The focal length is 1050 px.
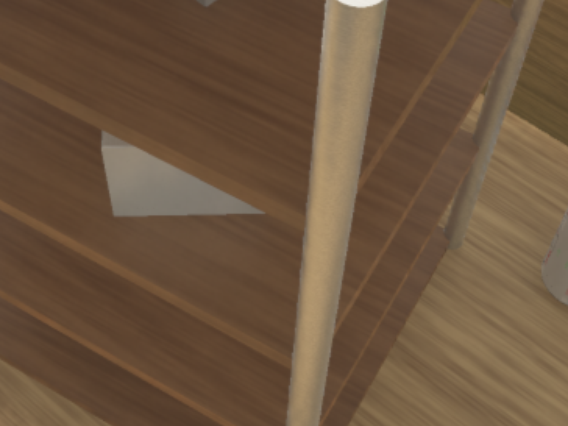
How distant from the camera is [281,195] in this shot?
17.85 inches

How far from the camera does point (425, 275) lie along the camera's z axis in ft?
3.06

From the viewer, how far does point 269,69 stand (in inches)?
19.34

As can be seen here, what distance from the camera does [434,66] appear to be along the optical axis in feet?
1.64

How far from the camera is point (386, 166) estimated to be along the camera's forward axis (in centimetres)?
64.1

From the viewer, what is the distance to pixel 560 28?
44.47 inches
